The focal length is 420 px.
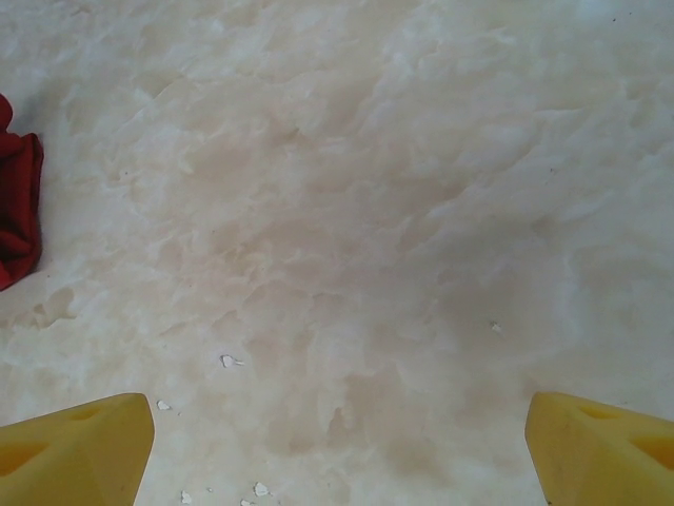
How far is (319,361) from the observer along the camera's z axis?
0.755 ft

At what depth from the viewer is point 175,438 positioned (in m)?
0.244

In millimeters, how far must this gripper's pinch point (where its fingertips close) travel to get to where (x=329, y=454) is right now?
138

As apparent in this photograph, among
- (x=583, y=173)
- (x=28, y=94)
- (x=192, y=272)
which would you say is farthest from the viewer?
(x=28, y=94)

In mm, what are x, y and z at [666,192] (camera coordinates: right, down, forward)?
(159, -32, 199)

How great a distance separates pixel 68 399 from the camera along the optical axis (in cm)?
27.8

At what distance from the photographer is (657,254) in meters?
0.192

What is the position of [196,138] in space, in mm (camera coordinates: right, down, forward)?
(-106, -89, 311)

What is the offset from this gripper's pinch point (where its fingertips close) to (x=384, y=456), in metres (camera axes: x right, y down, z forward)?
(0.023, 0.064, 0.112)

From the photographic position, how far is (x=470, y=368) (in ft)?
0.670

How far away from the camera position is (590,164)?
0.700ft

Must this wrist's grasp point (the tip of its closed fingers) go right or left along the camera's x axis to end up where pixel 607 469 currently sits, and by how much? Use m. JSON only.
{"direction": "right", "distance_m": 0.044}

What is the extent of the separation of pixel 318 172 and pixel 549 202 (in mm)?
135

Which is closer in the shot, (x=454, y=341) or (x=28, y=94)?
(x=454, y=341)

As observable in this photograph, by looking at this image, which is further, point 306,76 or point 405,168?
point 306,76

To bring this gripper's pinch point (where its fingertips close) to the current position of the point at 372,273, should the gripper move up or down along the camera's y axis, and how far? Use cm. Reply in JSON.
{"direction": "up", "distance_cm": 2.6}

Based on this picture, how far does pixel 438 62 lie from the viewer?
26.1cm

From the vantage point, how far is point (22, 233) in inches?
12.85

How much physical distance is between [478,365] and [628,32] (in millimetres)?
201

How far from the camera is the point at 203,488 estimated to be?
230 mm

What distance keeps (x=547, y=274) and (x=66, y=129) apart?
401mm

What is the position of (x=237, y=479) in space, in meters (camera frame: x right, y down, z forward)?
(-0.055, 0.121, 0.225)

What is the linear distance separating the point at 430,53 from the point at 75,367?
0.319m

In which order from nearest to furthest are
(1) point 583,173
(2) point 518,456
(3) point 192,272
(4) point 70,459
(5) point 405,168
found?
(4) point 70,459
(2) point 518,456
(1) point 583,173
(5) point 405,168
(3) point 192,272

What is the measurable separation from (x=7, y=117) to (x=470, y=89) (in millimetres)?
390

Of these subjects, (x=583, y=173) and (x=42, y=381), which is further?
(x=42, y=381)

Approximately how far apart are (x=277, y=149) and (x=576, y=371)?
0.716 feet
